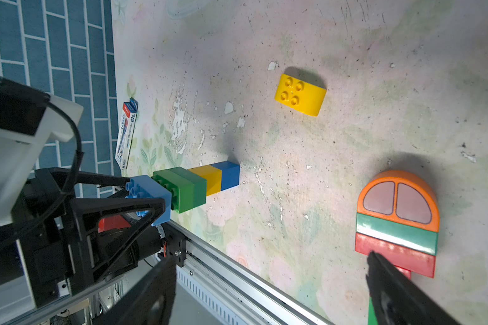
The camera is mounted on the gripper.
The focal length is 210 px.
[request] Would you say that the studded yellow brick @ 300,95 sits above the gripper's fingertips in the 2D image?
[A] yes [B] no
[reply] [A]
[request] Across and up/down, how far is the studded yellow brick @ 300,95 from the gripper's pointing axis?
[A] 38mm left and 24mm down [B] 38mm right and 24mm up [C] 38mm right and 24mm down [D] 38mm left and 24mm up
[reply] [B]
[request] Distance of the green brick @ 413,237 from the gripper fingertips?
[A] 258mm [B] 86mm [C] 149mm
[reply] [C]
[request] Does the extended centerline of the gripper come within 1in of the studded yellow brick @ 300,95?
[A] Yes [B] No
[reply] [B]
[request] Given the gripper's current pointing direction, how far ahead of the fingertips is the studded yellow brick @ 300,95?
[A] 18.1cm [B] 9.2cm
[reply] [A]
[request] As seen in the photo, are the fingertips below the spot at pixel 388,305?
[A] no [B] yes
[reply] [A]
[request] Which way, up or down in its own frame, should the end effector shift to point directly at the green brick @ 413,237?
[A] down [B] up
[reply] [A]
